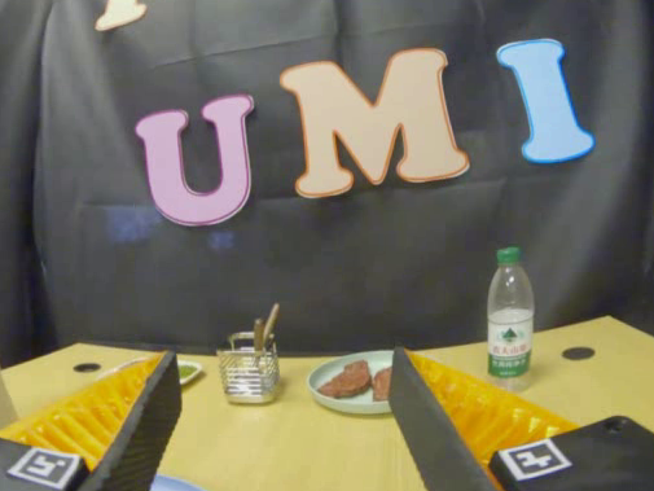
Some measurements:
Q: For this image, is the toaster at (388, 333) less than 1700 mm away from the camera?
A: The camera can't see the toaster from here.
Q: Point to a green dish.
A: (189, 371)
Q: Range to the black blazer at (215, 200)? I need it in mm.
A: This photo doesn't show any black blazer.
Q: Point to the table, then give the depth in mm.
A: (306, 490), 369 mm
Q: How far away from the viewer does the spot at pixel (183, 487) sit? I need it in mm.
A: Around 345 mm.
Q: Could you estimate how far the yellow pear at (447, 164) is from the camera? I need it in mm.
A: No yellow pear in view, so I can't say.
